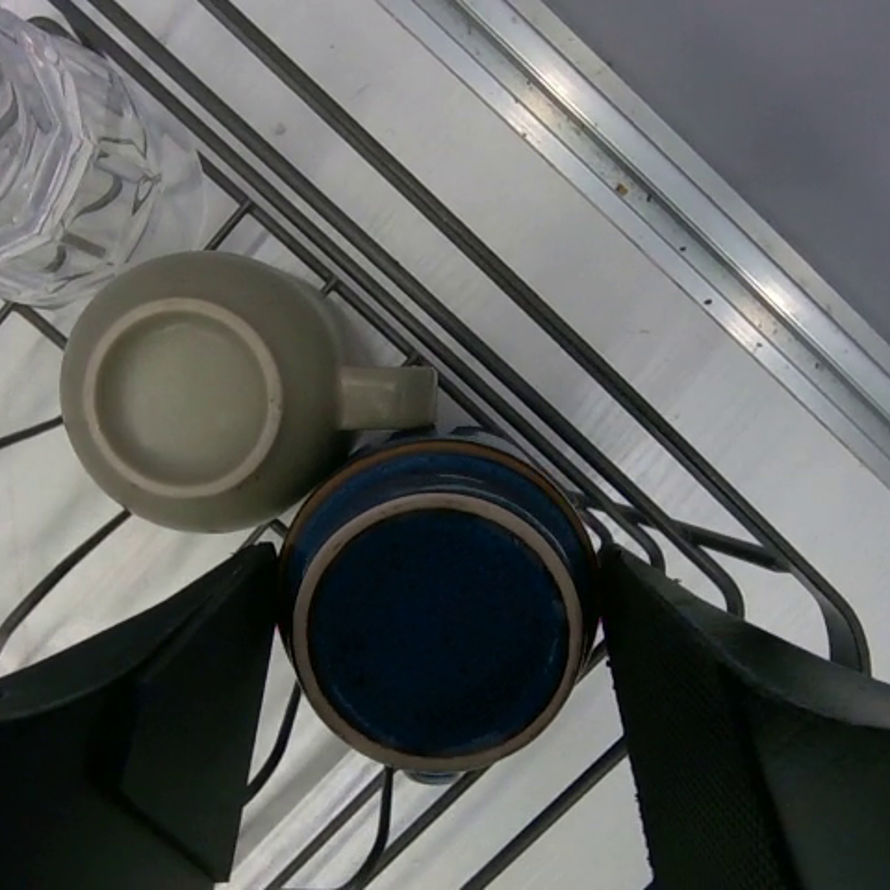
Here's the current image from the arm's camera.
Input: How much reach is still needed along the approach axis to get level with the olive-grey mug?
Output: 0.016m
Input: Do we move right or left to line up with the olive-grey mug?
Output: left
Input: Under 0.044m from my fingertips to the navy cup?
Output: yep
